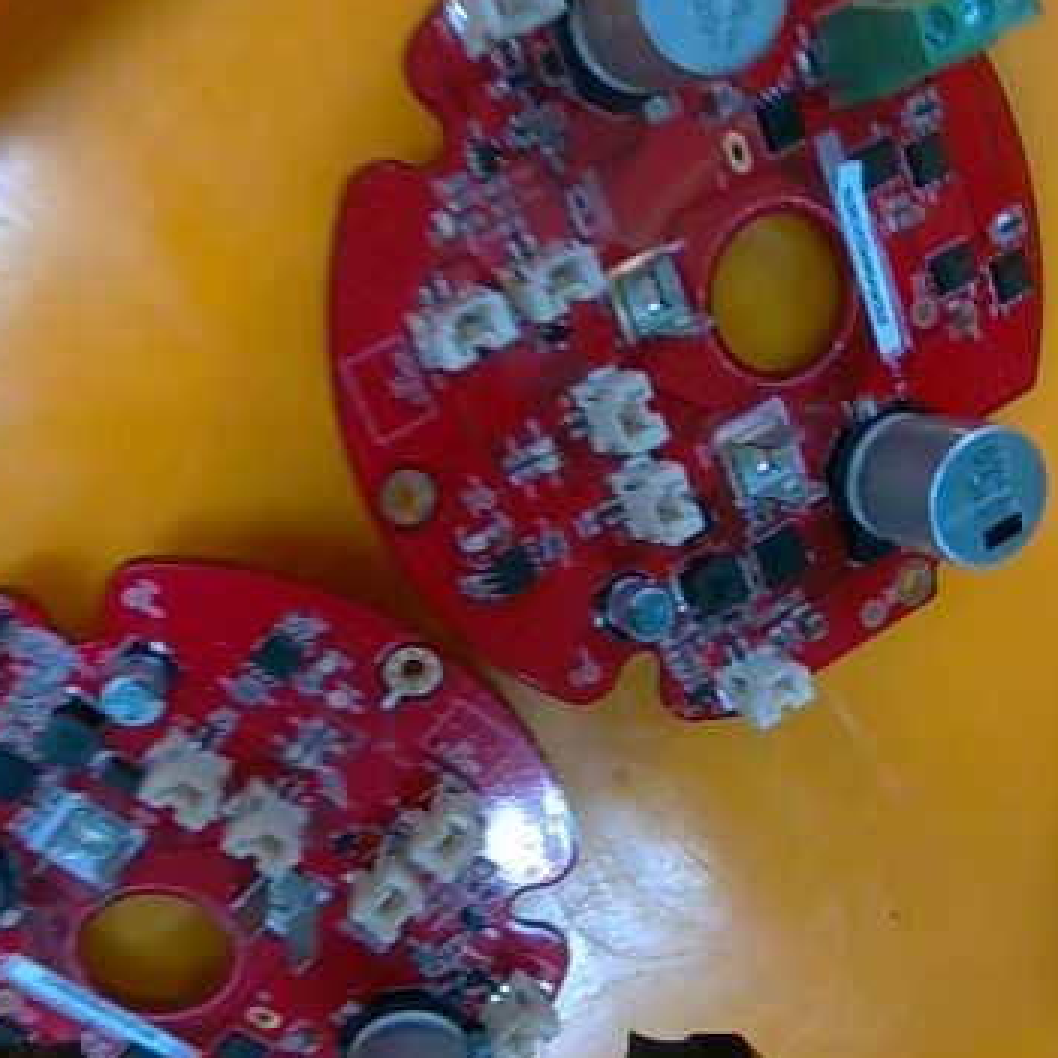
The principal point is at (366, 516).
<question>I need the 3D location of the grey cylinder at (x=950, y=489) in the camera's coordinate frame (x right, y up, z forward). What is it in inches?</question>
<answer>2.5, 0.1, 5.0</answer>
